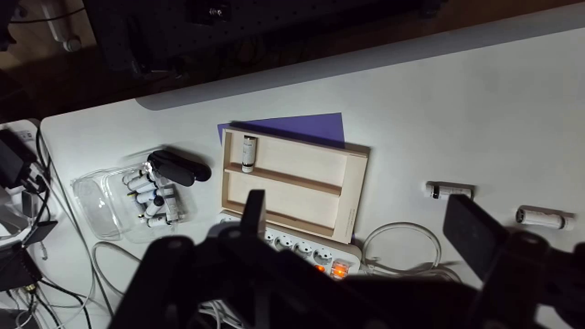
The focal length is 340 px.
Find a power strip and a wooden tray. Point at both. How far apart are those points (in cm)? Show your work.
Power strip: pixel (334, 257), depth ≈ 66.9 cm
Wooden tray: pixel (307, 174), depth ≈ 66.5 cm
Difference in the image plane ≈ 17.4 cm
Depth difference = 66.9 - 66.5 = 0.4 cm
Straight-line distance = √(difference in the image plane² + depth difference²) = √(17.4² + 0.4²) = 17.4 cm
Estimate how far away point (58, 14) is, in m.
1.469
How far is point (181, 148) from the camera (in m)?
0.735
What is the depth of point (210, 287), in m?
0.114
